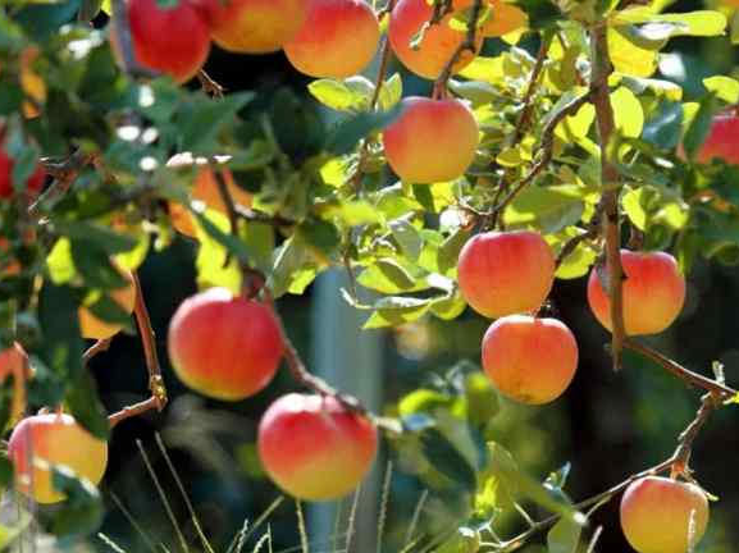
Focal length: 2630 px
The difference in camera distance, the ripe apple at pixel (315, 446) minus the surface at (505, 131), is -0.39 m.
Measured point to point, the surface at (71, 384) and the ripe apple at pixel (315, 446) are 0.15 m apart.
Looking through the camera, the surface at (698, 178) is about 1.60 m away.
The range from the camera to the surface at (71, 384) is 1.49 m.
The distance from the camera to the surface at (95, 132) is 1.50 m.
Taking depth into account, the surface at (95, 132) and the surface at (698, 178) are 0.37 m apart.
